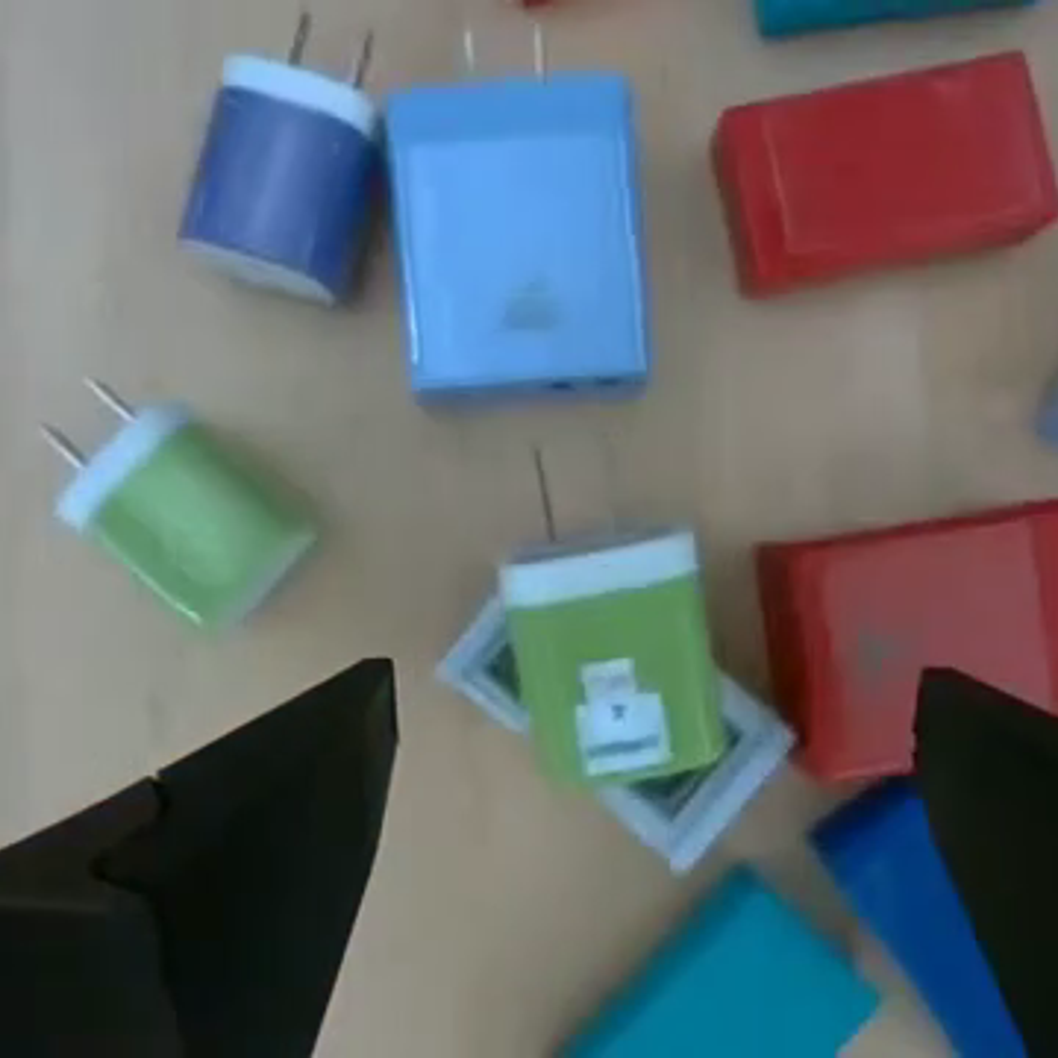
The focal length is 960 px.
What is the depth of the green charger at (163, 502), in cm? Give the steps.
Real span ≈ 2.7 cm
Opposite edges: (115, 556), (217, 442)
Span in the image = √((217 − 115)² + (556 − 442)²) = 153 px
Distance from the camera = focal length × real span / span in the image = 960 × 2.7 / 153 = 16.9 cm
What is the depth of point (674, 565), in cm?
15.0
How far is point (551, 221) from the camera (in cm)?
17.2
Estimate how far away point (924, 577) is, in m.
0.17
